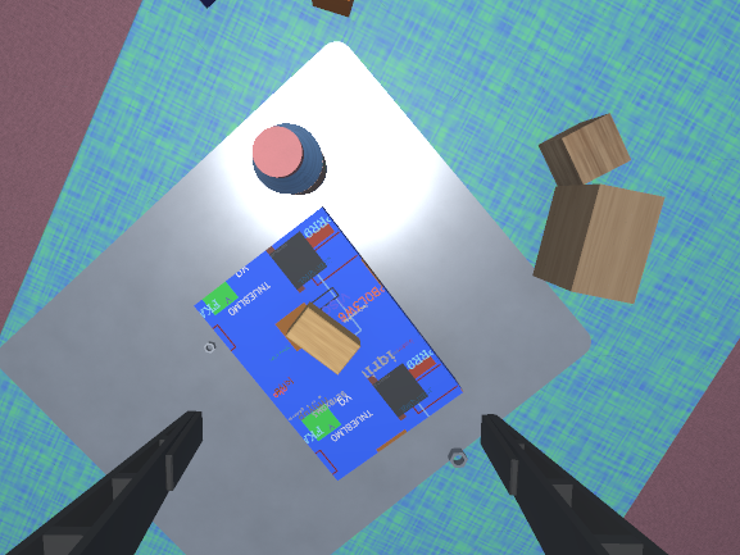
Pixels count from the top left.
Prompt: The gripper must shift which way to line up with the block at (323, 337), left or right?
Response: From what I can see, left.

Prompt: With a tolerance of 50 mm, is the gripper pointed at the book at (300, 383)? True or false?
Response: false

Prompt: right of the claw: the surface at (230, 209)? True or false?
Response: false

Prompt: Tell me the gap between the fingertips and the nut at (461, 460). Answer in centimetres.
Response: About 32.9 cm straight-line.

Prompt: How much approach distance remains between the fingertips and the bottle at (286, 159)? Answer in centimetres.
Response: Approx. 10.2 cm.

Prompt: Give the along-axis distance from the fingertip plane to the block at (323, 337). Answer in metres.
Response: 0.199 m ahead.

